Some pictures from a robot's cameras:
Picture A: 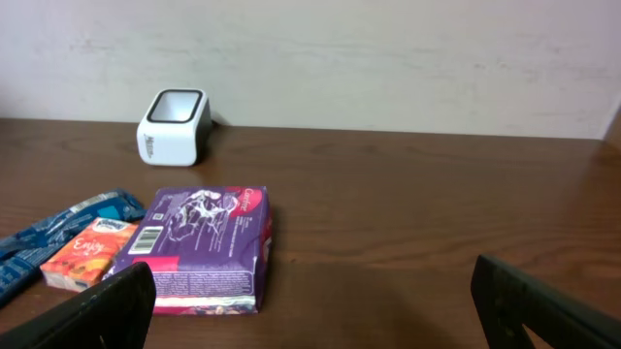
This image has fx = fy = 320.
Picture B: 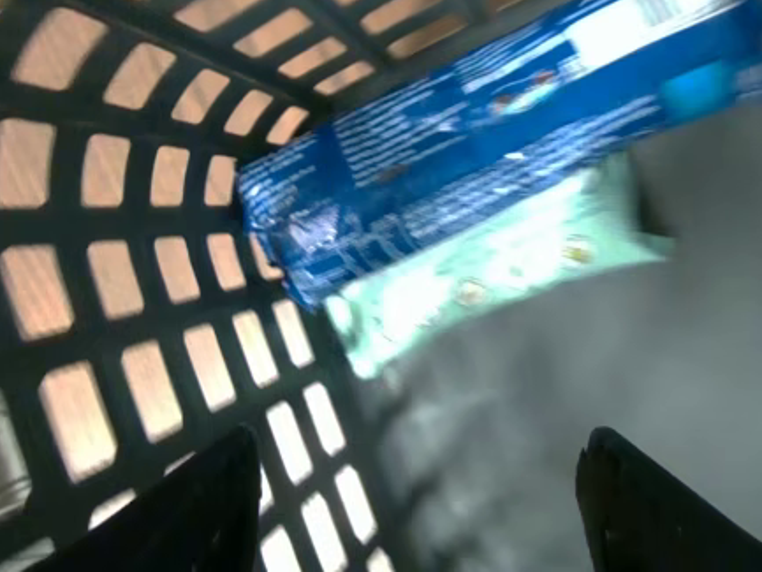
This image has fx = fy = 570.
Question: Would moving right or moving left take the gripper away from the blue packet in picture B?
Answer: left

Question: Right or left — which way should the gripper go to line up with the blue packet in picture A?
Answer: left

